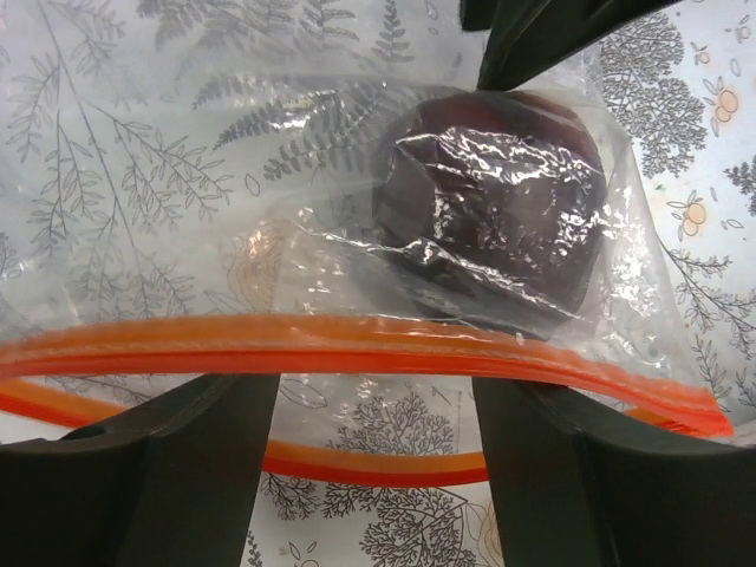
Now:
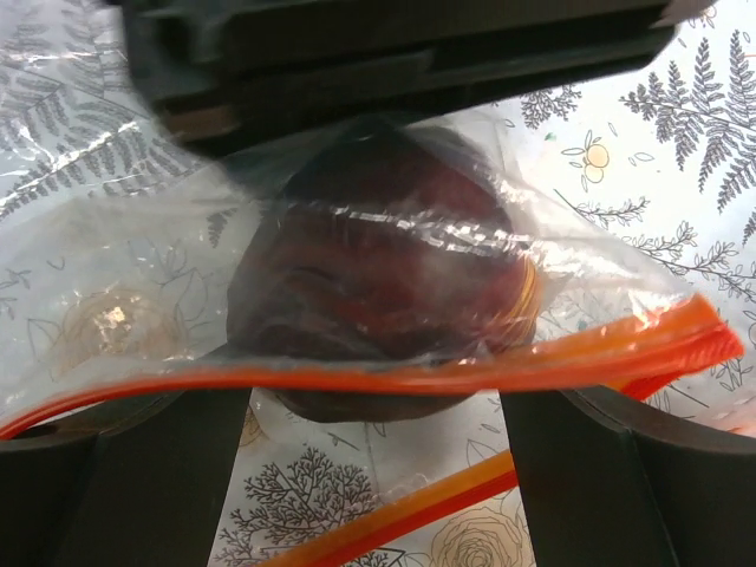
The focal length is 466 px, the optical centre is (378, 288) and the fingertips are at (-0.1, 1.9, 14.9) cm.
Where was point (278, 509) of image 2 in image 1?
[376, 436]
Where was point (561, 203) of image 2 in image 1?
[658, 245]
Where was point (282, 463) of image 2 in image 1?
[388, 399]
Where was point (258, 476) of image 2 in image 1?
[366, 404]
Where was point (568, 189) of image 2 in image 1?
[666, 235]
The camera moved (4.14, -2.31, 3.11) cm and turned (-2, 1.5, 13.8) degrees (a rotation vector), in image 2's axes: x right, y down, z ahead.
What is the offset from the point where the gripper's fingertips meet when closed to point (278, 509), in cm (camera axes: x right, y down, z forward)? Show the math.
Match in image 1: (376, 436)
Lens distortion: small
Without the rotation = (376, 436) rotated by (2, -1.5, -13.8) degrees = (397, 416)
Disparity in x = 397 - 278 = 119 px
Pixels from centre = 397 - 378 = 19 px
Depth = (focal length · move right - pixels from centre · move ahead) / disparity = (466 · 4.14 - 19 · 3.11) / 119 = (1929.24 - 59.09) / 119 = 1870.15 / 119 = 15.7 cm
Right of the camera = (x - centre x) · depth / focal length = (278 - 378) · 15.7 / 466 = -3.4 cm
Down from the camera = (y - centre y) · depth / focal length = (509 - 288) · 15.7 / 466 = 7.4 cm
From the fingertips = (right, down, depth) - fingertips = (-3.4, 7.4, 15.7) - (-0.1, 1.9, 14.9) = (-3.3, 5.5, 0.8) cm
Between the fingers? no
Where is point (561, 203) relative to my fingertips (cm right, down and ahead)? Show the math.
Match in image 1: (658, 245)
Lens distortion: small
Without the rotation = (658, 245) rotated by (2, -1.5, -13.8) degrees = (623, 166)
Disparity in x = 623 - 561 = 62 px
Pixels from centre = 623 - 378 = 245 px
Depth = (focal length · move right - pixels from centre · move ahead) / disparity = (466 · 4.14 - 245 · 3.11) / 62 = (1929.24 - 761.95) / 62 = 1167.29 / 62 = 18.8 cm
Right of the camera = (x - centre x) · depth / focal length = (561 - 378) · 18.8 / 466 = 7.4 cm
Down from the camera = (y - centre y) · depth / focal length = (203 - 288) · 18.8 / 466 = -3.4 cm
From the fingertips = (right, down, depth) - fingertips = (7.4, -3.4, 18.8) - (-0.1, 1.9, 14.9) = (7.5, -5.3, 3.9) cm
Between the fingers? no
